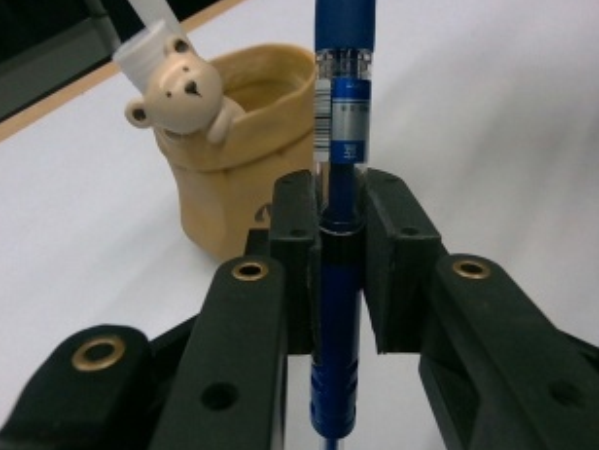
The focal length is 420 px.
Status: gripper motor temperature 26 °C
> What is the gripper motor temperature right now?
The gripper motor temperature is 26 °C.
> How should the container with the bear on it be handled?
Grip it gently around its body rather than by the bear, and keep it upright so nothing inside falls out.
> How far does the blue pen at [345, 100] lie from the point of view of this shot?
7.7 centimeters
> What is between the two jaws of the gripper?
A blue pen is between the gripper's jaws.
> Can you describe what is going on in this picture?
A black gripper is holding a blue pen upright above a white surface. Behind it stands a tan container shaped like a sack, with a small bear figure on its rim.
